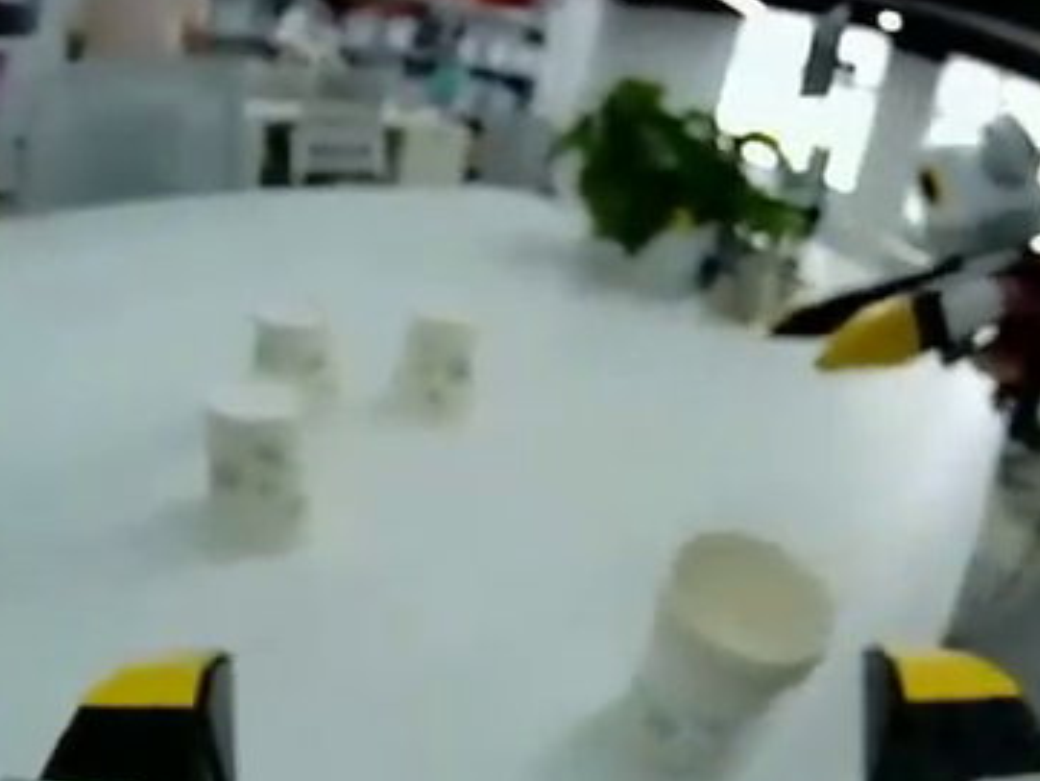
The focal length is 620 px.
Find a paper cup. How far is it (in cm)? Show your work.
Position in the image: (433, 381)
Edge pixels: (433, 315), (433, 419)
Size in the image = 419 - 315 = 104 px
Physical size ≈ 7.7 cm
Depth = focal length · physical size / size in the image = 620 · 7.7 / 104 = 45.9 cm
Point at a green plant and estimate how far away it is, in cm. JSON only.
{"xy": [658, 165], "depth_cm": 74.6}
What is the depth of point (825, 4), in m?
4.246
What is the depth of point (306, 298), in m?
0.620
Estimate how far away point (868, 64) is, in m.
4.220
